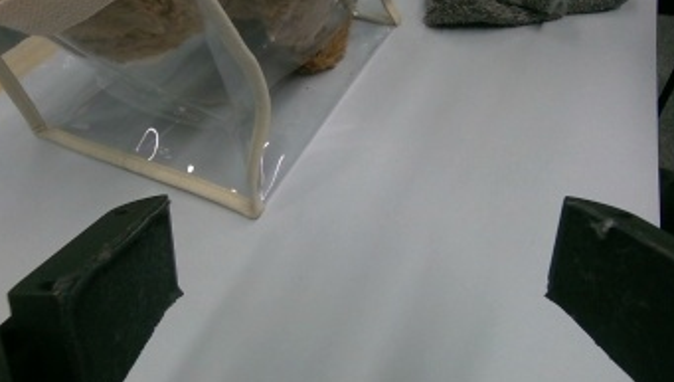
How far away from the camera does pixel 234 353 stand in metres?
0.221

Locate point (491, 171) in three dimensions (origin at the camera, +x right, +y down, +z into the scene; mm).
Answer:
(103, -13, 290)

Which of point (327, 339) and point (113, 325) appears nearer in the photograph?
point (113, 325)

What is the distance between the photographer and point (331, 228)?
0.875ft

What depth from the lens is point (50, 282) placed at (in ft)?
0.202

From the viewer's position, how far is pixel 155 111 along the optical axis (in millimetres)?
340

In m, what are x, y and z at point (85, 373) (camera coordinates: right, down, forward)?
(-0.038, 0.027, 0.063)

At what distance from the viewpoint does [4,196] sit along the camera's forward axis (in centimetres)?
29.2

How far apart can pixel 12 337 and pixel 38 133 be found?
13.13 inches

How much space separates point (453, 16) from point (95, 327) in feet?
1.294

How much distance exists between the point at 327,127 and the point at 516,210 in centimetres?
14.3

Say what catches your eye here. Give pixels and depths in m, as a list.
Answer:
- bag (204, 109): 0.338 m

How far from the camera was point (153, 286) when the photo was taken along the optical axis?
82 mm

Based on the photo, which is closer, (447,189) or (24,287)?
(24,287)

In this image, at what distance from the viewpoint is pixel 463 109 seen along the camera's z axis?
0.327 meters

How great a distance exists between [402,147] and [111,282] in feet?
0.837

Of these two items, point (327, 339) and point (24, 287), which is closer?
point (24, 287)

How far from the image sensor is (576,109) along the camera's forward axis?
0.323m
